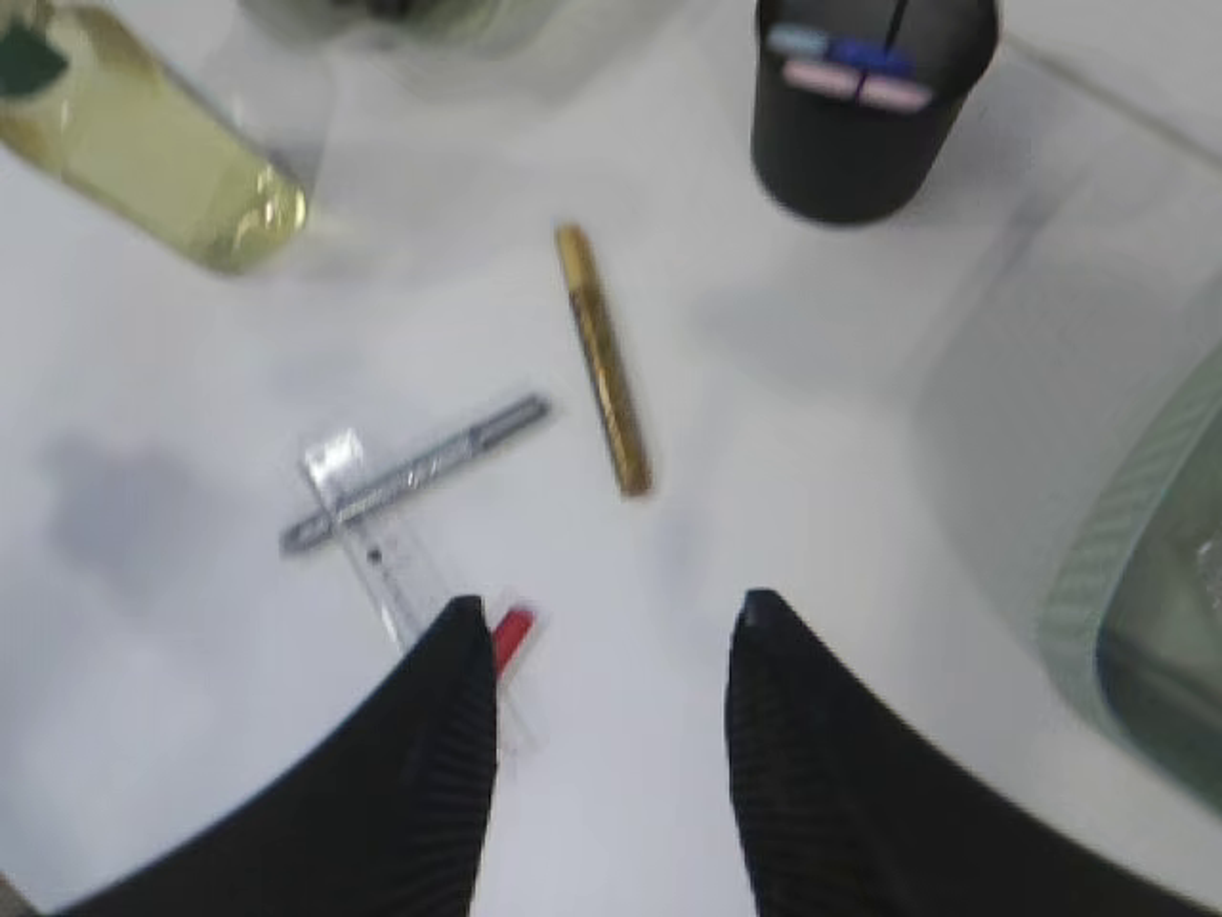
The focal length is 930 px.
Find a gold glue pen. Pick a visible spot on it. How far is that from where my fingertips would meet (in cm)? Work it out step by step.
Where the fingertips would meet: pixel (606, 618), depth ≈ 12.1 cm
Gold glue pen: pixel (602, 360), depth ≈ 40.2 cm
Ahead = object depth − fingertip depth = 40.2 − 12.1 = 28.1 cm
Right of the fingertips ≈ -0.4 cm
Down from the fingertips ≈ -5.2 cm
Total distance = √(ahead² + right² + down²) = √(28.1² + (-0.4)² + (-5.2)²) = 28.6 cm
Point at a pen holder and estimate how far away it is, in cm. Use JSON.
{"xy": [867, 134], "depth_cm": 32.6}
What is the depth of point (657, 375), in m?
0.41
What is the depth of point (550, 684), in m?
0.39
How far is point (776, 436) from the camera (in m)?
0.40
